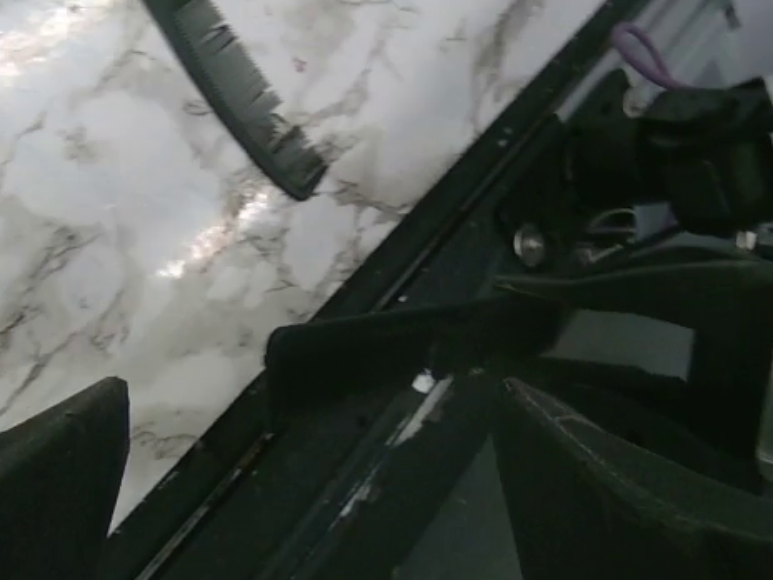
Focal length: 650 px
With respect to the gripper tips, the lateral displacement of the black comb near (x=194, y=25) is 6 centimetres to the left.
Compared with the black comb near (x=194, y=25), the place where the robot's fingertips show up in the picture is lower.
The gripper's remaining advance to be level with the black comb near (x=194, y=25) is 23 centimetres.
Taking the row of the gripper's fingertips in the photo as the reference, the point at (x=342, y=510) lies below it.
